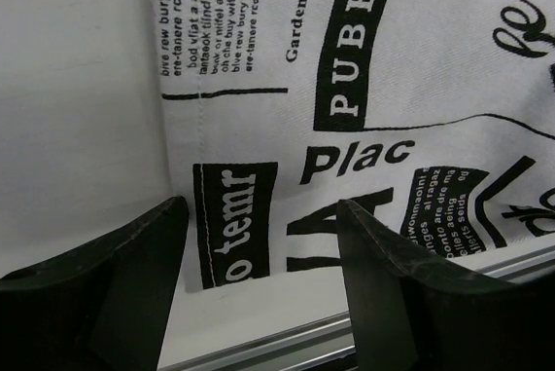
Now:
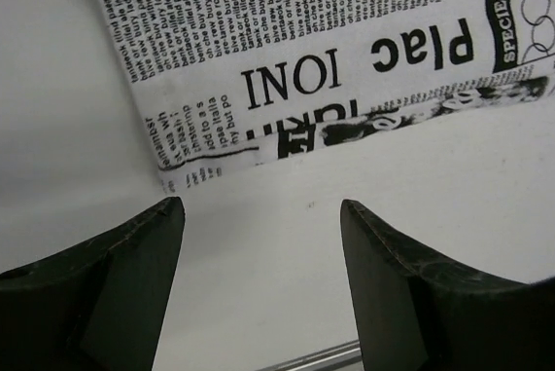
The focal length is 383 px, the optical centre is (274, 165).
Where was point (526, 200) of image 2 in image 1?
out of view
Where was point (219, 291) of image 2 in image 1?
hidden
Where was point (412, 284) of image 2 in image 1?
on the gripper
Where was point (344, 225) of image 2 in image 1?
on the gripper
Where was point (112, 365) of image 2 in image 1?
on the gripper
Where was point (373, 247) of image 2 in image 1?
on the gripper
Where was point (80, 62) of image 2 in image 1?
out of view
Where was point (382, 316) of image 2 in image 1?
on the gripper
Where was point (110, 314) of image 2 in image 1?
on the gripper
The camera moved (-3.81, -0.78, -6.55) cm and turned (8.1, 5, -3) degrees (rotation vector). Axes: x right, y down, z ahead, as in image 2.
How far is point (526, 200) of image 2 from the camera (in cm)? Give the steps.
In image 1: out of view, so can't triangulate
Depth by eye ≈ 27.5 cm
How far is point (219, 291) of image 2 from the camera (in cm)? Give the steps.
In image 1: hidden, so can't triangulate
Depth by eye ≈ 22.2 cm
